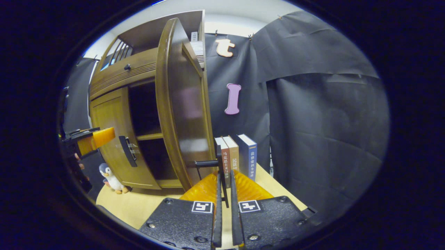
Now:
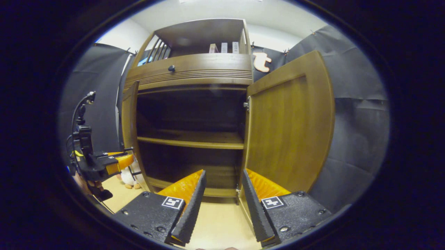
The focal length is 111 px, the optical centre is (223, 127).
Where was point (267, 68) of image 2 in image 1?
[231, 53]
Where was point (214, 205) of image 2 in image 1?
hidden
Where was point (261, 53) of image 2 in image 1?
[224, 40]
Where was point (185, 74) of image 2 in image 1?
[140, 69]
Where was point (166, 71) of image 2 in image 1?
[122, 70]
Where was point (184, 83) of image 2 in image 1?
[139, 78]
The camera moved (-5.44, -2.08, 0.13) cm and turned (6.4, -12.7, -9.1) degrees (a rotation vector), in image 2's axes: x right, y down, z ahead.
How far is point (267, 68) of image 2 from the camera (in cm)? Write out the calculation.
Match in image 1: (231, 53)
Lens distortion: too large to triangulate
Depth by eye ≈ 93.3 cm
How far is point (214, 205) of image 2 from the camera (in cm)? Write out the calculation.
Match in image 1: hidden, so can't triangulate
Depth by eye ≈ 47.3 cm
